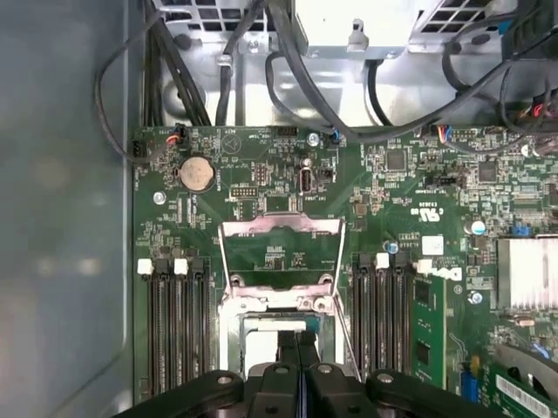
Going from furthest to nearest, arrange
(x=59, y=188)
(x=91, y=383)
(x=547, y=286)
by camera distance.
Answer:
(x=547, y=286) > (x=91, y=383) > (x=59, y=188)

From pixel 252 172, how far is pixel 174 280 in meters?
0.080

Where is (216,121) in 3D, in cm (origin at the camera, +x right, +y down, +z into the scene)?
(-3.9, -5.9, 22.2)

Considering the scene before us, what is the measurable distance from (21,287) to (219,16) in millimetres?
175

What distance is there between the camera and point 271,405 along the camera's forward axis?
91 mm

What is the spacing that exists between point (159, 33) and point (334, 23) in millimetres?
131

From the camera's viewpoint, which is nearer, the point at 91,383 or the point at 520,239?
the point at 91,383

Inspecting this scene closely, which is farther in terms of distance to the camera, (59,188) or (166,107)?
(166,107)

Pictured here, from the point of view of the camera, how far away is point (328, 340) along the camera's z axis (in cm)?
20.9

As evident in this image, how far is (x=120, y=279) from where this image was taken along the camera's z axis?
200 mm

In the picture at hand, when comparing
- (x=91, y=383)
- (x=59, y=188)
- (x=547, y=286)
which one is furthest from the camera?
(x=547, y=286)

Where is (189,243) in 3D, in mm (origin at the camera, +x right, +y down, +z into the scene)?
(-53, 19, 211)

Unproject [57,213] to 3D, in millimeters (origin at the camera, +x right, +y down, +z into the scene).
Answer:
(-90, 0, 141)

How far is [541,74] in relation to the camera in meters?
0.213

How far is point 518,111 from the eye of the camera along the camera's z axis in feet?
0.724

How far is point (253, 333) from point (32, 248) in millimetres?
123

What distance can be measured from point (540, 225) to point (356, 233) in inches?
4.63

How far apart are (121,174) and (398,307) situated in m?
0.183

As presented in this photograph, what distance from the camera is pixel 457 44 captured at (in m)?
0.231

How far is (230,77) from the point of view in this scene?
0.229 metres

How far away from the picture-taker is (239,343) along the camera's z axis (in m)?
0.208

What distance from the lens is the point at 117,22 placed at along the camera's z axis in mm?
195

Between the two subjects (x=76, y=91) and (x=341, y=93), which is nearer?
(x=76, y=91)
